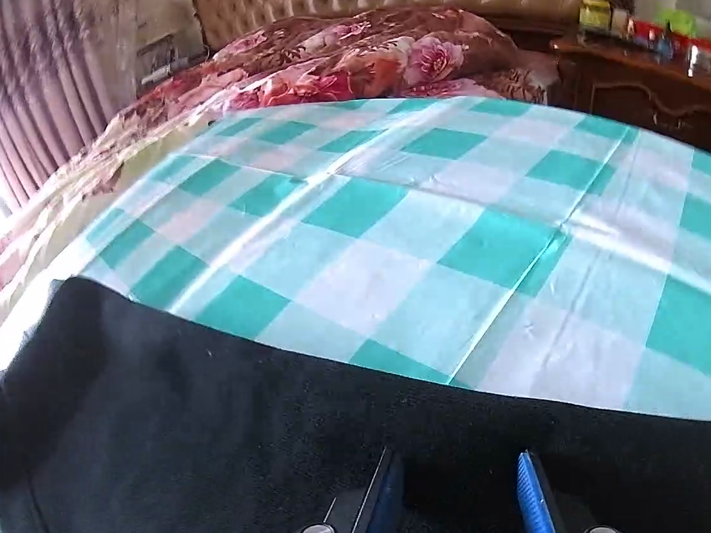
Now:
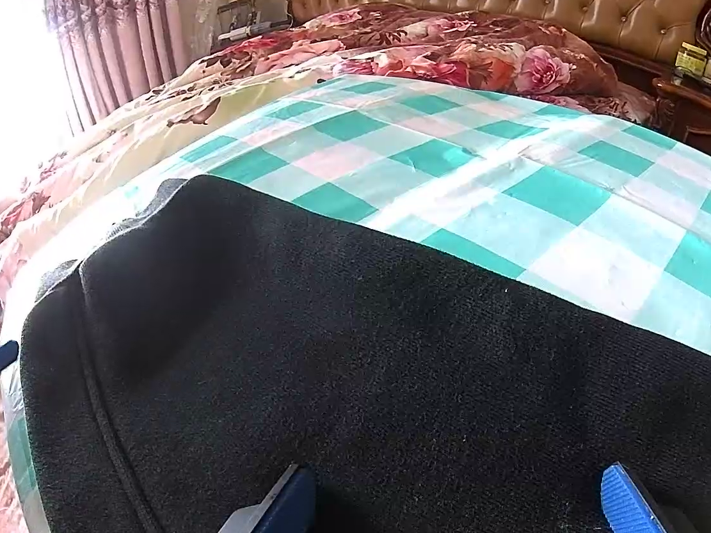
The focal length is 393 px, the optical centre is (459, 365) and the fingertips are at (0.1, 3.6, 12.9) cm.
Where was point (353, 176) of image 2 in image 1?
[197, 234]
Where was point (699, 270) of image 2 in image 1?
[486, 251]
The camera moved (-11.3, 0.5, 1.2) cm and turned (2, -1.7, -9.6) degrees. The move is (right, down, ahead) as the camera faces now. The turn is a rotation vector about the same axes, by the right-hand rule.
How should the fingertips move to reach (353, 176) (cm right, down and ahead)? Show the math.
Match in image 1: (197, 234)
Lens distortion: too large to triangulate
Depth ≈ 25.4 cm
Right of the camera ≈ -7.7 cm
Down from the camera ≈ -13.7 cm
Offset = (right, down, depth) - fingertips = (-7.7, -13.7, 25.4) - (0.1, 3.6, 12.9) = (-7.8, -17.3, 12.5) cm
Would closing now pinch that exact spot? no
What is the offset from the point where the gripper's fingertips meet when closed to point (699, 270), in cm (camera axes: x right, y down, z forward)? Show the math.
Match in image 1: (486, 251)
Lens distortion: too large to triangulate
Depth ≈ 19.9 cm
Right of the camera ≈ 14.4 cm
Down from the camera ≈ -5.7 cm
Offset = (right, down, depth) - fingertips = (14.4, -5.7, 19.9) - (0.1, 3.6, 12.9) = (14.3, -9.3, 7.0) cm
Would closing now pinch that exact spot? no
